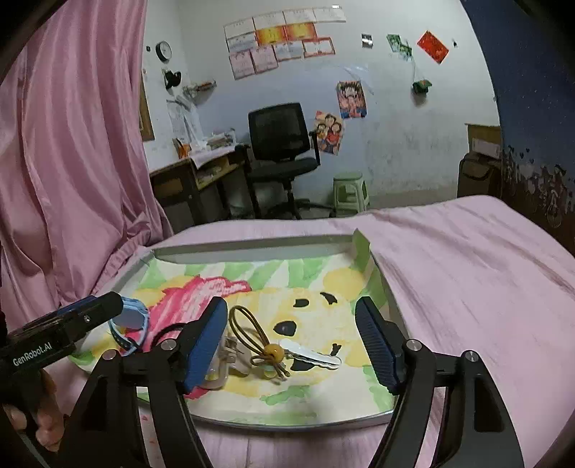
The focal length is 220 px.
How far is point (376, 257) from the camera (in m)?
0.239
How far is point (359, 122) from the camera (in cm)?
168.9
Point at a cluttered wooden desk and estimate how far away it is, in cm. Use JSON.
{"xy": [194, 172], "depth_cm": 86.6}
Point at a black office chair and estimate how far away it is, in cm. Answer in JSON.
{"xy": [278, 143], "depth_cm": 162.0}
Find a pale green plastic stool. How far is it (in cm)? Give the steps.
Position in the image: (350, 192)
Edge pixels: (332, 196), (367, 191)
Apparent size = √((367 - 332)² + (196 - 191)²) = 35 px
Real size ≈ 29.4 cm
Depth = focal length · real size / apparent size = 220 · 29.4 / 35 = 184.8 cm
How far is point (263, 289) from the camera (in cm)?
26.3
